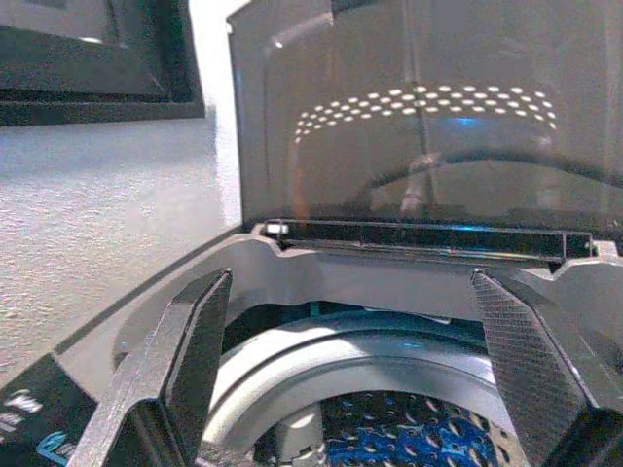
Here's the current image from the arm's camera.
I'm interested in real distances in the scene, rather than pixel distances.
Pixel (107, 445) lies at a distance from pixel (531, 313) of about 0.08 m.
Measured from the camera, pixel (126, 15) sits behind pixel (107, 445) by 0.50 m.
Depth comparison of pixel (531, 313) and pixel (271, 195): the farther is pixel (271, 195).
